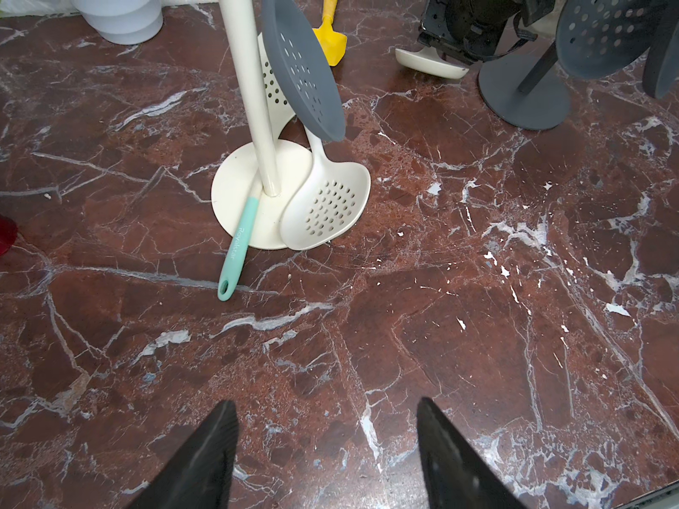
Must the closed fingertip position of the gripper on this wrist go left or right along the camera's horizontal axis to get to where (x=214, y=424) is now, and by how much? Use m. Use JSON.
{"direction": "left", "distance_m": 0.032}

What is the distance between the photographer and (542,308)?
331 mm

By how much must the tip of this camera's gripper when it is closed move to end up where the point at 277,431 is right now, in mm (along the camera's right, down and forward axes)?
(-54, 102, 165)

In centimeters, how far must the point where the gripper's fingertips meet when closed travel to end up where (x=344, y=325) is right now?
20.4

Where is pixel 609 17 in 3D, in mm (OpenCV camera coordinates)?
(274, -226, 301)

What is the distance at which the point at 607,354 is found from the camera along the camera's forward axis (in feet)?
1.060

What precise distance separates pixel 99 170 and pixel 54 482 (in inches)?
11.38

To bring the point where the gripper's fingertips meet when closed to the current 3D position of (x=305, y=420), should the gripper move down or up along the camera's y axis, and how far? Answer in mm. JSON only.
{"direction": "down", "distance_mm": 95}

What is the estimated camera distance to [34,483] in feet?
0.744

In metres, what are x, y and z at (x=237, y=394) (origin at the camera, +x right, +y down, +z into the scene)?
(-0.097, 0.124, 0.266)

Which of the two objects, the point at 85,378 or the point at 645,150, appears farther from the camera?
the point at 645,150

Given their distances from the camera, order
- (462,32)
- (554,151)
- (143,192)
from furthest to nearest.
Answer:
(554,151) > (462,32) > (143,192)

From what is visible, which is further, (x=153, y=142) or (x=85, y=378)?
(x=153, y=142)

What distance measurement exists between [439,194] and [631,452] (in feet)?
1.010

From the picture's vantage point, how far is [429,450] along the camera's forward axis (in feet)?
0.277

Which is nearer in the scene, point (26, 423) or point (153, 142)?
point (26, 423)

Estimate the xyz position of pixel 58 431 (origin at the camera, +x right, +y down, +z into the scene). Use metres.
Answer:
(-0.246, 0.144, 0.240)

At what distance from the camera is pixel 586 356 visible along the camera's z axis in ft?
1.049

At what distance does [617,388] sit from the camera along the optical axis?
312 mm

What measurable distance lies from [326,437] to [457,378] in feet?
0.463

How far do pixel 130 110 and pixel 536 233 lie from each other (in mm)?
532

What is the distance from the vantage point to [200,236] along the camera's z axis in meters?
0.312

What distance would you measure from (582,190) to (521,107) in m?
0.138

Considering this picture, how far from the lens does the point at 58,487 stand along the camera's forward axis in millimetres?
228

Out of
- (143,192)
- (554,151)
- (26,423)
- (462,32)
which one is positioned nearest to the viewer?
(26,423)

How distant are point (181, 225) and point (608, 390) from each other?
0.486m

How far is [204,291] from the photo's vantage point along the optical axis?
0.961 ft
